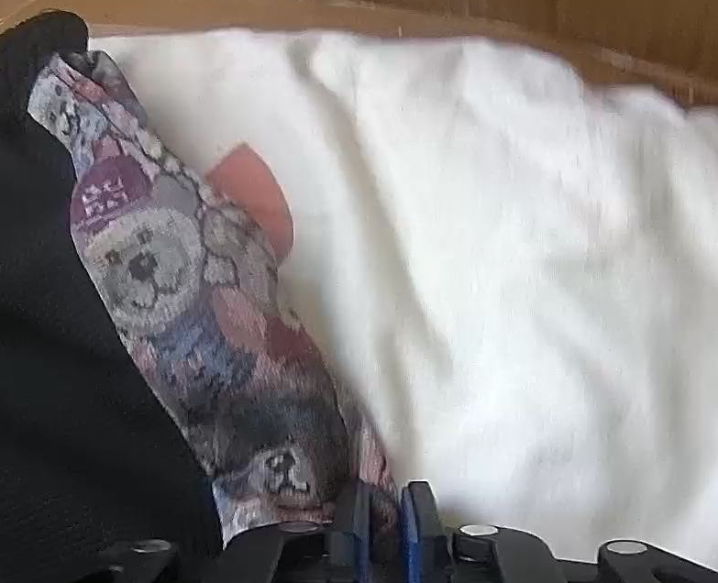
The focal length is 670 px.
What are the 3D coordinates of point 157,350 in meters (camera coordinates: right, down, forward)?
(-0.050, 0.014, 0.165)

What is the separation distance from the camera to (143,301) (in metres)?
0.170

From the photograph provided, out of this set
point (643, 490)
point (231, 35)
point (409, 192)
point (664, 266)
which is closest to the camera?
point (643, 490)

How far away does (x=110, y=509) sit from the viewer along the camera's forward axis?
0.165 meters

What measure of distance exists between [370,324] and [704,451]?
9.5cm

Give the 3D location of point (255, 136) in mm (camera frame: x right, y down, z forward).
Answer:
(-35, -53, 228)

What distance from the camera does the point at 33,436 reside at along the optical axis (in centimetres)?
17.6

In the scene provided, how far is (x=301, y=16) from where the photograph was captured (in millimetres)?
271

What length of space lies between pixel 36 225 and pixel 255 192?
72 mm

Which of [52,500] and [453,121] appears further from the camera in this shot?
[453,121]

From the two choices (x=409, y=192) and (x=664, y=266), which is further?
(x=409, y=192)

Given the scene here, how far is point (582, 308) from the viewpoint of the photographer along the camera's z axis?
0.173 meters

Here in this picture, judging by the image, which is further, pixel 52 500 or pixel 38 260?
pixel 38 260

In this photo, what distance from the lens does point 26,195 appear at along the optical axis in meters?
0.205

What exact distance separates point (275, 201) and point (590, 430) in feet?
0.385

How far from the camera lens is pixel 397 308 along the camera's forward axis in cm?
18.8

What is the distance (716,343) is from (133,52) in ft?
0.810

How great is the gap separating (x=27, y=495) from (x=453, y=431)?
0.119 m

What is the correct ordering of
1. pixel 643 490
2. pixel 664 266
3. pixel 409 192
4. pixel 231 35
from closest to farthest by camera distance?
pixel 643 490, pixel 664 266, pixel 409 192, pixel 231 35

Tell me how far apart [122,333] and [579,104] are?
148 mm

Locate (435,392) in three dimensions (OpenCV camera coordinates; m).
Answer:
(0.020, 0.026, 0.175)

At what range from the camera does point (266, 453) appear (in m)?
0.159

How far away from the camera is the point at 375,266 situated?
0.195 metres
